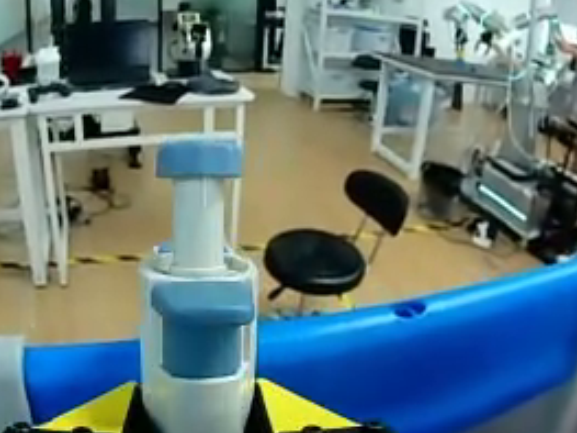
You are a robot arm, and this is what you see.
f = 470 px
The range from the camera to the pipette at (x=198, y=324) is 0.08 metres.
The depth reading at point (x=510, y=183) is 2.44 metres.
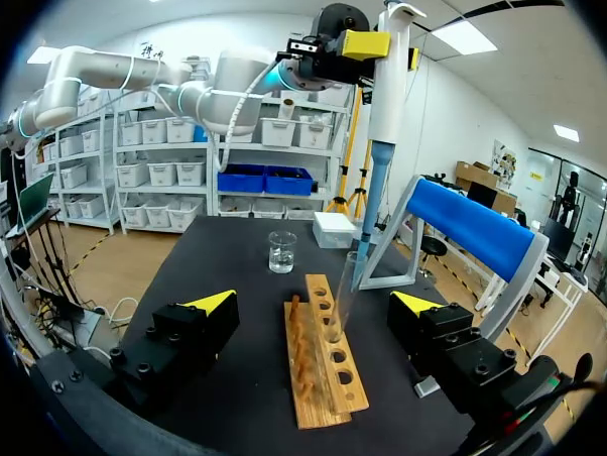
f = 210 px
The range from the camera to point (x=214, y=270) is 0.46 metres.
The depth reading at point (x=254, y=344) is 0.31 metres.
